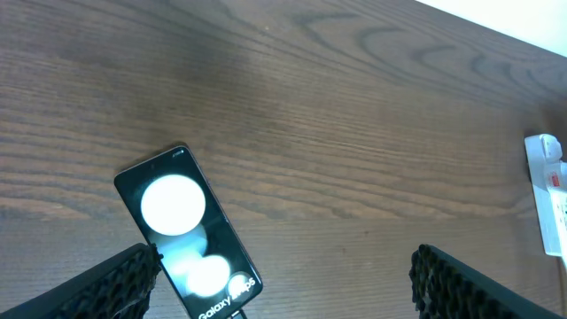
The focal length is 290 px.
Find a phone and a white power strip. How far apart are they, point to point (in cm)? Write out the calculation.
Phone: pixel (168, 196), depth ≈ 26.3 cm
White power strip: pixel (544, 153), depth ≈ 48.4 cm
Difference in the image plane ≈ 54.8 cm
Depth difference = 48.4 − 26.3 = 22.1 cm
Straight-line distance = √(difference in the image plane² + depth difference²) = √(54.8² + 22.1²) = 59.1 cm
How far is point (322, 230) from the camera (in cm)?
32.6
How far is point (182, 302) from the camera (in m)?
0.253
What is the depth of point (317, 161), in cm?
34.0
